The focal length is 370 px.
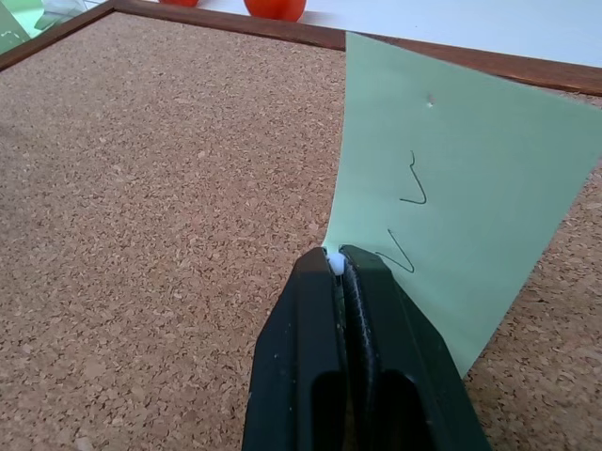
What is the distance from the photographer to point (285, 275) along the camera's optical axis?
0.109 m

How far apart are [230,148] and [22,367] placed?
99mm

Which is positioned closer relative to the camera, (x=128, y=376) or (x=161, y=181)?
(x=128, y=376)

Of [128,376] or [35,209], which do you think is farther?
[35,209]

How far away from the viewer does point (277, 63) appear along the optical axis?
0.191 metres

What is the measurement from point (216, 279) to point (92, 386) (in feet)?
0.137

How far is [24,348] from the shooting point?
4.12 inches

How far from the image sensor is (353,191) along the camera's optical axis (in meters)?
0.094

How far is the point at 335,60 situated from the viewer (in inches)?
7.32

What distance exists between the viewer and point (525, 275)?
0.074m

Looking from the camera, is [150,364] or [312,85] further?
[312,85]

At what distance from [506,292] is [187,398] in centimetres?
7.7

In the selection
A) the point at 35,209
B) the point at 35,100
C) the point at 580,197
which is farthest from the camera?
the point at 35,100

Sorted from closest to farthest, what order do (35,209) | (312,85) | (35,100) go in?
(35,209), (312,85), (35,100)

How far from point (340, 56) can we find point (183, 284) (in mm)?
141

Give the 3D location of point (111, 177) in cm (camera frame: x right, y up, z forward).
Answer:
(-7.4, 2.0, 14.8)

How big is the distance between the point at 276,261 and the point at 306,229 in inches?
0.58

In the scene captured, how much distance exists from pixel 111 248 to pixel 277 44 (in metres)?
0.144

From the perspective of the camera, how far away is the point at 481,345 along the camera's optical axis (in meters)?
0.085

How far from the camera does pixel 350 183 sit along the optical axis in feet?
0.307

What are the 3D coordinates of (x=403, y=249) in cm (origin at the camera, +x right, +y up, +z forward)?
(2.6, -0.6, 9.0)

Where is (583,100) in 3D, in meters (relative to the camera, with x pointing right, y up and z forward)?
(0.113, 0.050, 0.144)

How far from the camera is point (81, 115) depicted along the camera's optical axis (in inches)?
7.21
